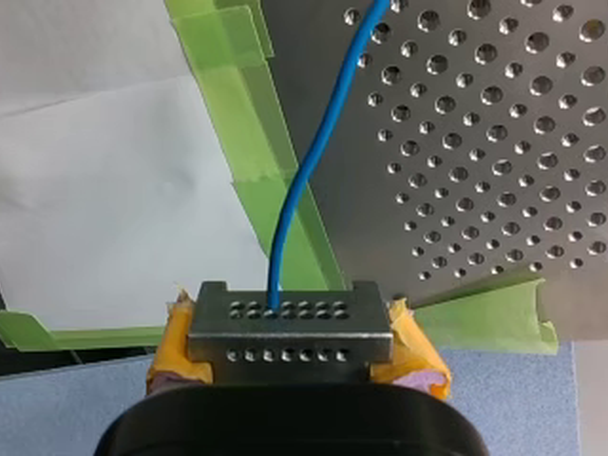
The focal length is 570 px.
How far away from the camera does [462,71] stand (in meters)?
0.258

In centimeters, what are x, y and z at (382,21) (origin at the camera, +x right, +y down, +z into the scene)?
(3.4, -8.8, 25.1)

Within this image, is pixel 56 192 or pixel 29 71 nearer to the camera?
pixel 29 71

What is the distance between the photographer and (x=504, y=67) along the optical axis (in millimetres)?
253

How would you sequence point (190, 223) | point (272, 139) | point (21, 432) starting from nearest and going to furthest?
point (272, 139) < point (190, 223) < point (21, 432)

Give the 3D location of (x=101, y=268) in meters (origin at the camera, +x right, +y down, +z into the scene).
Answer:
(-0.150, 0.030, 0.417)

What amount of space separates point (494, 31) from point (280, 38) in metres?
0.092

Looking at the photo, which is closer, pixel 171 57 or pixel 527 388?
pixel 171 57

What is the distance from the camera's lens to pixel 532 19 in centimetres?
23.9

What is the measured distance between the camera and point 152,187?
1.134 feet

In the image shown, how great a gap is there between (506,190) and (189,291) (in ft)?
0.739

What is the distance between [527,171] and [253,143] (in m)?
0.139

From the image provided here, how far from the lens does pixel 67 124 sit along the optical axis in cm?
33.2

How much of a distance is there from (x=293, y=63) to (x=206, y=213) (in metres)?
0.118

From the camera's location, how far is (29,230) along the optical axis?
1.356 ft

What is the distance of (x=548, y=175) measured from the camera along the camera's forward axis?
0.286 metres

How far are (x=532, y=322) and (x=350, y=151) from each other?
0.488 ft

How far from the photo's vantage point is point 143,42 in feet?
0.921

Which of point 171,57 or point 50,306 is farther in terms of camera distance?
point 50,306

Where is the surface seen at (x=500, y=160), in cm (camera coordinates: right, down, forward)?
(9.6, -3.3, 28.6)

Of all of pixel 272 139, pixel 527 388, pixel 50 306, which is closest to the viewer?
pixel 272 139

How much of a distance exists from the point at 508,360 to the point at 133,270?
0.927 ft

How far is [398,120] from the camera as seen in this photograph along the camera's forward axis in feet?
0.923
